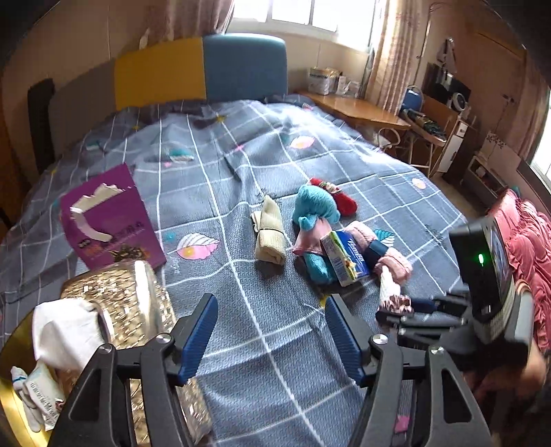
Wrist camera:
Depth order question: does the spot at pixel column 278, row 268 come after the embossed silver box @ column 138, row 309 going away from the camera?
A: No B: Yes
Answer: B
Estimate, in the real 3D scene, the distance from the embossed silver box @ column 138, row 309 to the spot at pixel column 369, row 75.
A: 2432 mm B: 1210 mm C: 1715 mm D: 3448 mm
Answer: C
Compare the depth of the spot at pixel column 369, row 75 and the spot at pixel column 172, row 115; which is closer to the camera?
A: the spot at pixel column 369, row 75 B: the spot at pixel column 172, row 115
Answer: B
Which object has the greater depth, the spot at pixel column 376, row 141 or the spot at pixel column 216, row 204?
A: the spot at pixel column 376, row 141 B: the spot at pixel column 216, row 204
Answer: A
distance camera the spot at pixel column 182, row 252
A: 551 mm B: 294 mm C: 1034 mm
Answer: B
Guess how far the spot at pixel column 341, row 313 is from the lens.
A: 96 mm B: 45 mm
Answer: A
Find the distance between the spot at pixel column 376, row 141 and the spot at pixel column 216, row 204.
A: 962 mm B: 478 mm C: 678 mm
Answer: A
